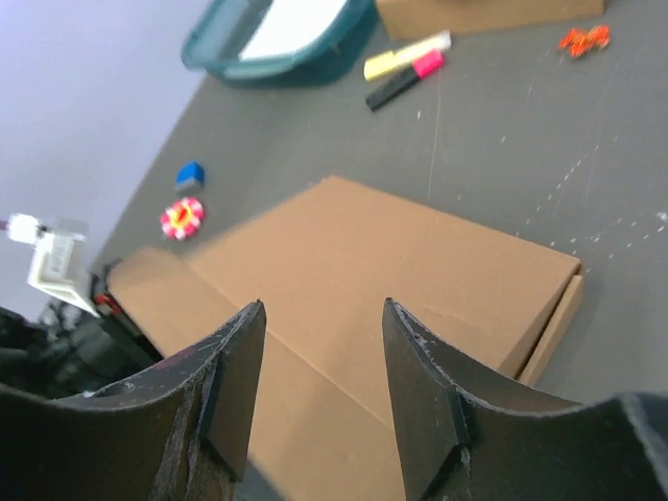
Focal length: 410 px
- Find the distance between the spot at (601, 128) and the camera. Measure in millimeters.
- About 377 millimeters from the camera.
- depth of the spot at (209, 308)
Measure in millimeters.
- Around 321 millimeters.
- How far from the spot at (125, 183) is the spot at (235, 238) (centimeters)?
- Best guess: 52.7 centimeters.
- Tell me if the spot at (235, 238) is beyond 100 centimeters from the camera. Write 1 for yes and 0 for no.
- 0
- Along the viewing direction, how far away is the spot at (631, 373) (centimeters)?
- I'd say 29.2 centimeters.
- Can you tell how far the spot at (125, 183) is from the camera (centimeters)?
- 79.2 centimeters.
